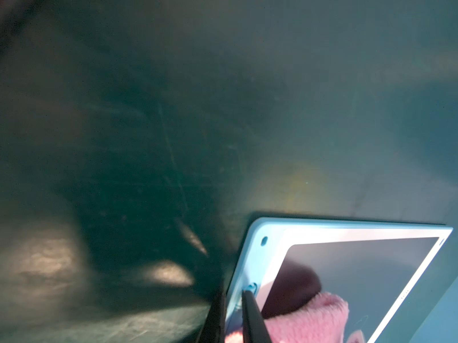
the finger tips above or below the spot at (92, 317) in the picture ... above
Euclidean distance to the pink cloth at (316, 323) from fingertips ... 7.3 centimetres
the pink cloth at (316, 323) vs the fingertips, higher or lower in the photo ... lower
